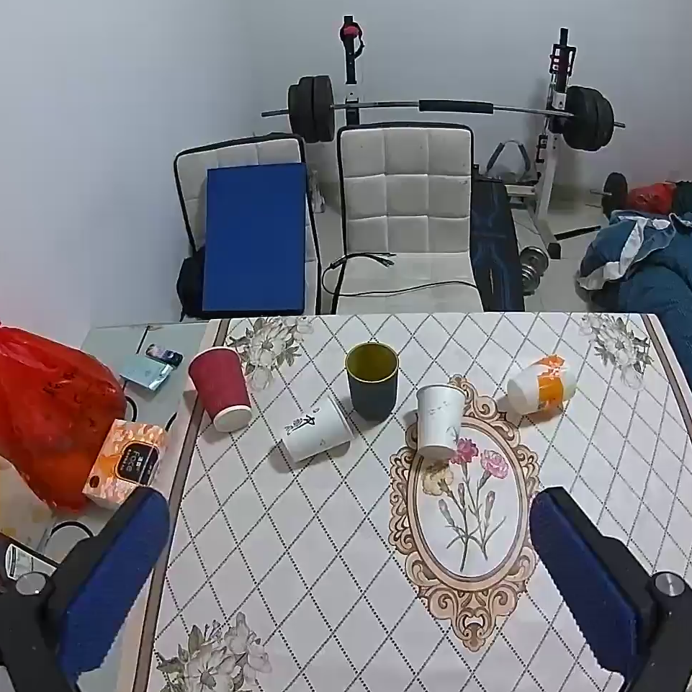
In a top-bottom mirrored copy of this photo, which side shows the barbell rack at <452, 107>, left or right? Right
Sweeping your eyes across this photo in one direction, from which side, left or right, should you start so that the red paper cup at <219, 387> is seen before the orange-and-white cup at <542, 384>? Left
Is the orange-and-white cup at <542, 384> neither right of the centre nor in the exact middle of the photo? No
